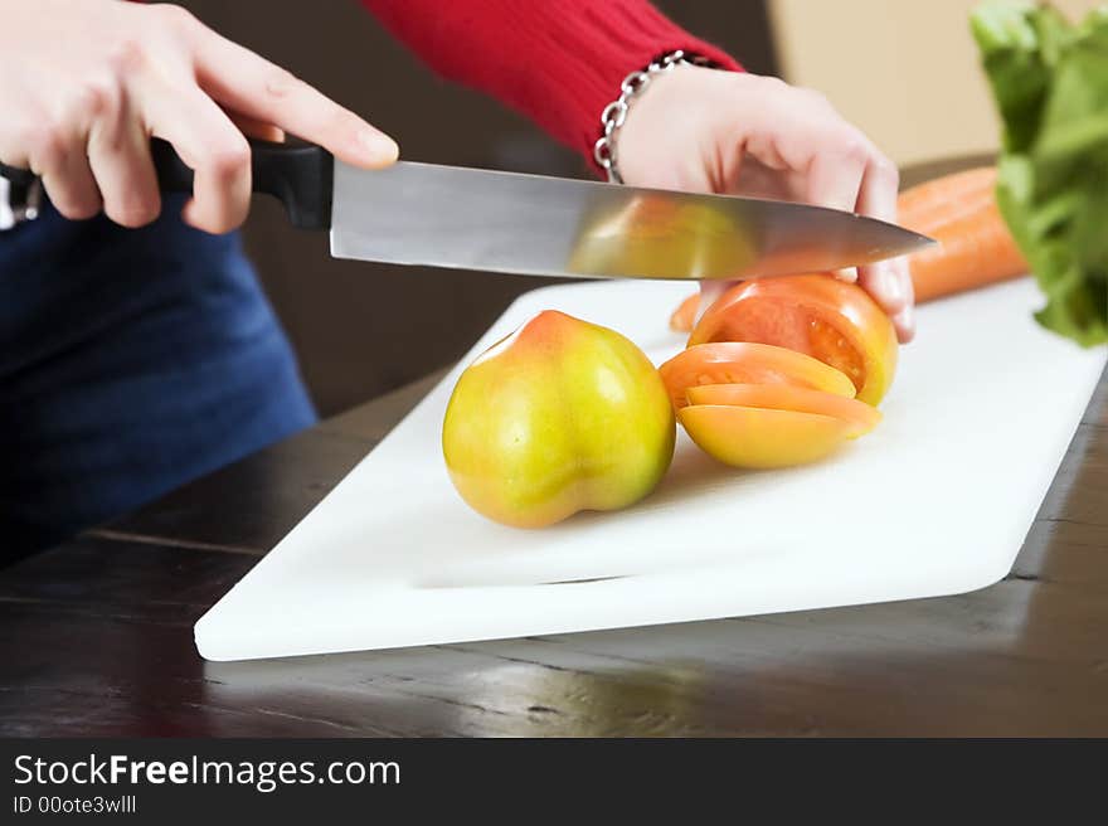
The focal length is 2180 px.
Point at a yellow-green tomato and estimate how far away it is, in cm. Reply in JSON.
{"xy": [558, 423], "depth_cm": 65.3}
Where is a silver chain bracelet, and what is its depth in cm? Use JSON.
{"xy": [623, 106], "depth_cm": 84.4}
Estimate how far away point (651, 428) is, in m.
0.668
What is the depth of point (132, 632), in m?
0.654
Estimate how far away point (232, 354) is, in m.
0.947
